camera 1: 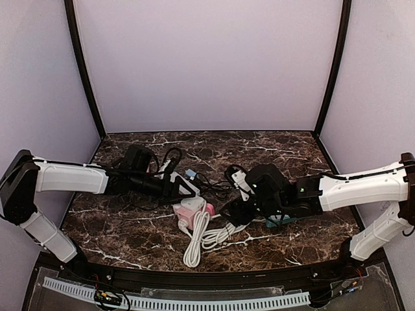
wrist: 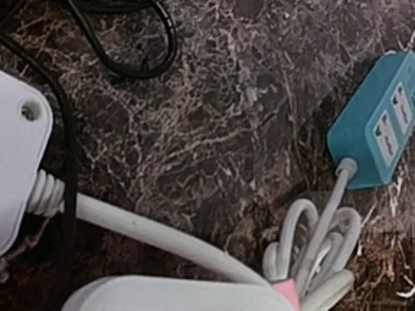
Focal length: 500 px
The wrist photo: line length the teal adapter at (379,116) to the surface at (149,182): 19.6 centimeters
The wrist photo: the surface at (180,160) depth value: 23.7 centimeters
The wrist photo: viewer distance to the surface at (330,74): 35.7 centimeters
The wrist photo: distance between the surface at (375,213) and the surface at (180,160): 21.4 centimeters
